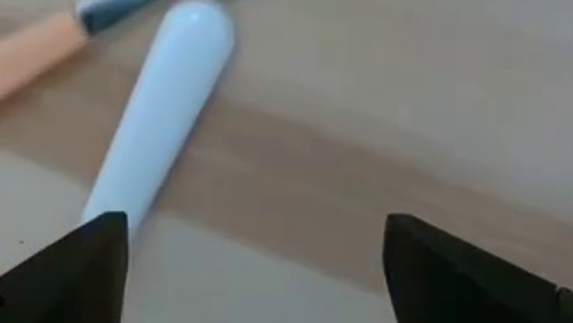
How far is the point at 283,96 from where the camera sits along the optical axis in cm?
15.0

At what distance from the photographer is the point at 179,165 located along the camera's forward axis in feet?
0.511

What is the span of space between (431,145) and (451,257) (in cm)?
6.7

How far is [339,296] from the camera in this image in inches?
6.55

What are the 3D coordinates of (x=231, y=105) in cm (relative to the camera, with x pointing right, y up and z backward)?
(-1.5, 1.5, -15.1)

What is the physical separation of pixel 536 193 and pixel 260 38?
3.12 inches

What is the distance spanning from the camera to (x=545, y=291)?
0.263ft

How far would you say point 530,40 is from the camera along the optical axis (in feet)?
0.475

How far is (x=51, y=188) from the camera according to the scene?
158 millimetres

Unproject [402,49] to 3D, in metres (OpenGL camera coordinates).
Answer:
(0.028, 0.027, -0.146)

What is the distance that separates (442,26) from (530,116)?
31 millimetres

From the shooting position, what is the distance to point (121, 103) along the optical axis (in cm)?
15.1

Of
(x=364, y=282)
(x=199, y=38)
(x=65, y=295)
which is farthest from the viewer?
(x=364, y=282)

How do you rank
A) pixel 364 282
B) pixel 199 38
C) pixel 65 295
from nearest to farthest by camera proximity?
pixel 65 295 → pixel 199 38 → pixel 364 282

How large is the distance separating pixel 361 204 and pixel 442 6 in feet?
0.175

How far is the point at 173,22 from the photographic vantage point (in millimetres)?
142

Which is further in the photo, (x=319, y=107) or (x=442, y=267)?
(x=319, y=107)

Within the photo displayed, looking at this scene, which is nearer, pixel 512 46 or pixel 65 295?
pixel 65 295

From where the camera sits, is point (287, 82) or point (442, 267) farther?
point (287, 82)

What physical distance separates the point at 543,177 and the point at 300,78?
65mm

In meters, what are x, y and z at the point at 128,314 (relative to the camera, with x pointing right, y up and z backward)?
(-0.047, -0.046, -0.170)

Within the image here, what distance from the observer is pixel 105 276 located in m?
0.086

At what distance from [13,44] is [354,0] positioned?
3.46 inches
